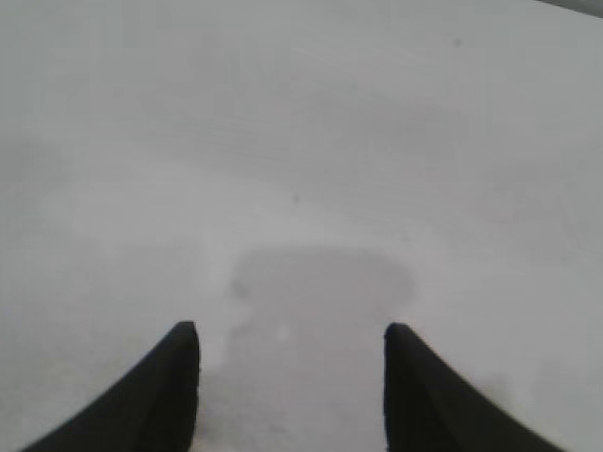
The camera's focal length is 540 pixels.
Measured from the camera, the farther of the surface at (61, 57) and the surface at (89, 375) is the surface at (61, 57).
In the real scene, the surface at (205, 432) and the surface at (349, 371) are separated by 8.0 cm, point to point.
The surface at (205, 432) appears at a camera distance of 27.5 cm.
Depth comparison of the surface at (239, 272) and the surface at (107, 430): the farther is the surface at (239, 272).
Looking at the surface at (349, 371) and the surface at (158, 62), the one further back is the surface at (158, 62).
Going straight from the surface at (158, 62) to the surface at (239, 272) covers 13.9 cm.
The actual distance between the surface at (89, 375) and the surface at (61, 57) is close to 19.2 cm.
